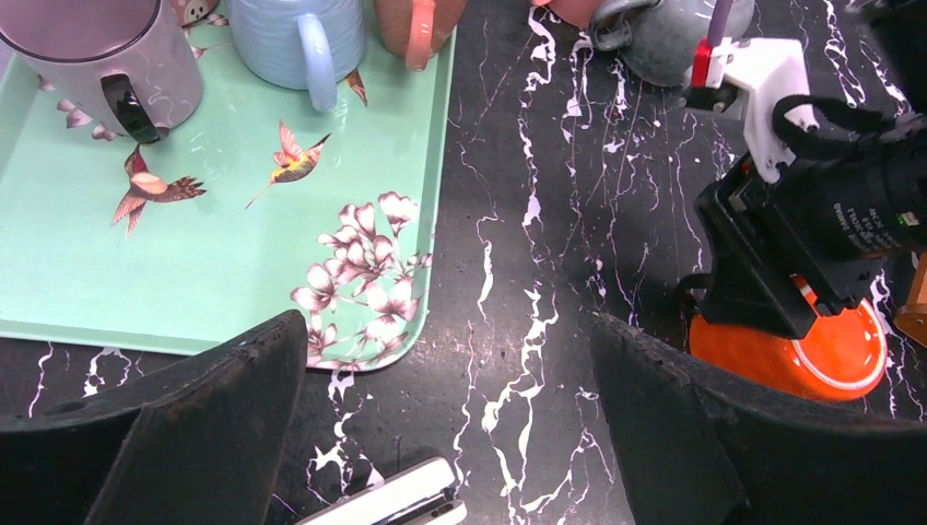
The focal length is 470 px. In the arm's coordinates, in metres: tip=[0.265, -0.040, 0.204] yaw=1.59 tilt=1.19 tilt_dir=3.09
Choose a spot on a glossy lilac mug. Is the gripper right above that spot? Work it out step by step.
Glossy lilac mug: at (104, 46)
Spot straight below the gripper: (402, 375)
Gap right in the image ≈ -0.182 m
Gap up in the image ≈ 0.171 m
Image right, in the arm's axes = (cos(yaw), sin(yaw)) = (cos(1.59), sin(1.59)) = (-0.019, 1.000)
Image up, in the arm's axes = (-sin(yaw), cos(yaw)) = (-1.000, -0.019)
Move = gap right * image right + gap up * image up = -0.182 * (-0.019, 1.000) + 0.171 * (-1.000, -0.019) = (-0.168, -0.185) m
New position = tip + move = (0.265, -0.040) + (-0.168, -0.185) = (0.097, -0.225) m
Length of the move = sqrt((-0.168)^2 + (-0.185)^2) = 0.250 m
Lined up (within 0.02 m)? 0.250 >= 0.02, so no
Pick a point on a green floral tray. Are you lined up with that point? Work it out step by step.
Green floral tray: at (155, 279)
Spot straight below the gripper: (402, 375)
Gap right in the image ≈ -0.168 m
Gap up in the image ≈ 0.059 m
Image right, in the arm's axes = (cos(yaw), sin(yaw)) = (cos(1.59), sin(1.59)) = (-0.019, 1.000)
Image up, in the arm's axes = (-sin(yaw), cos(yaw)) = (-1.000, -0.019)
Move = gap right * image right + gap up * image up = -0.168 * (-0.019, 1.000) + 0.059 * (-1.000, -0.019) = (-0.056, -0.169) m
New position = tip + move = (0.265, -0.040) + (-0.056, -0.169) = (0.209, -0.209) m
Length of the move = sqrt((-0.056)^2 + (-0.169)^2) = 0.178 m
Lined up (within 0.02 m)? 0.178 >= 0.02, so no
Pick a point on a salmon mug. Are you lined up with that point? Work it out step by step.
Salmon mug: at (417, 21)
Spot straight below the gripper: (402, 375)
Gap right in the image ≈ -0.006 m (as if seen from straight overhead; perspective puts the point's pixel right of the landing spot)
Gap up in the image ≈ 0.219 m
Image right, in the arm's axes = (cos(yaw), sin(yaw)) = (cos(1.59), sin(1.59)) = (-0.019, 1.000)
Image up, in the arm's axes = (-sin(yaw), cos(yaw)) = (-1.000, -0.019)
Move = gap right * image right + gap up * image up = -0.006 * (-0.019, 1.000) + 0.219 * (-1.000, -0.019) = (-0.219, -0.010) m
New position = tip + move = (0.265, -0.040) + (-0.219, -0.010) = (0.046, -0.050) m
Length of the move = sqrt((-0.219)^2 + (-0.010)^2) = 0.219 m
Lined up (within 0.02 m)? 0.219 >= 0.02, so no
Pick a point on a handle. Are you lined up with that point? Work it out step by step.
Handle: at (120, 95)
Spot straight below the gripper: (402, 375)
Gap right in the image ≈ -0.172 m
Gap up in the image ≈ 0.145 m
Image right, in the arm's axes = (cos(yaw), sin(yaw)) = (cos(1.59), sin(1.59)) = (-0.019, 1.000)
Image up, in the arm's axes = (-sin(yaw), cos(yaw)) = (-1.000, -0.019)
Move = gap right * image right + gap up * image up = -0.172 * (-0.019, 1.000) + 0.145 * (-1.000, -0.019) = (-0.142, -0.175) m
New position = tip + move = (0.265, -0.040) + (-0.142, -0.175) = (0.123, -0.215) m
Length of the move = sqrt((-0.142)^2 + (-0.175)^2) = 0.225 m
Lined up (within 0.02 m)? 0.225 >= 0.02, so no
